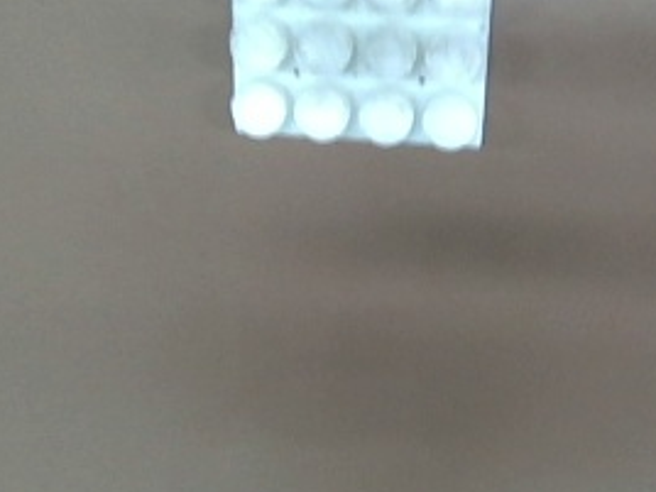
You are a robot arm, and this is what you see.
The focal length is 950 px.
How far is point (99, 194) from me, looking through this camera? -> 21 inches
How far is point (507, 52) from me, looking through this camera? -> 18 inches
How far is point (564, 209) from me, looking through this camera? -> 19 inches
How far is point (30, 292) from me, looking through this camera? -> 22 inches
